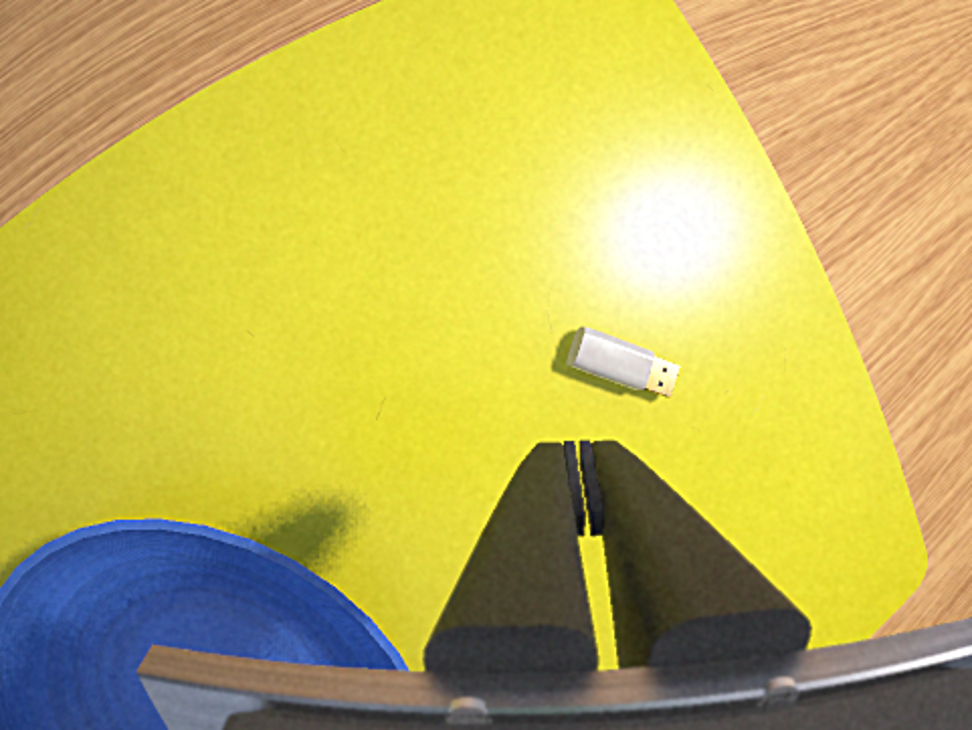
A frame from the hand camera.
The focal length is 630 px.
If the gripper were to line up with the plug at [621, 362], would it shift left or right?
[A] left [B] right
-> B
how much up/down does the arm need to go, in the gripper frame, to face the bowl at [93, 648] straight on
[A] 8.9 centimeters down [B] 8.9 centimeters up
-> A
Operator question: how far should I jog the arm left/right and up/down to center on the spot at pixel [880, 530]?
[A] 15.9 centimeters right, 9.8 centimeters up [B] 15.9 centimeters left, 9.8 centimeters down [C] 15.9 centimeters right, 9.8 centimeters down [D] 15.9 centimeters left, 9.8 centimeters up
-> C
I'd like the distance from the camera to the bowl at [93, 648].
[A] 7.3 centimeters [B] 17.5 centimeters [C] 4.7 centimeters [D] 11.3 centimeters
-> B
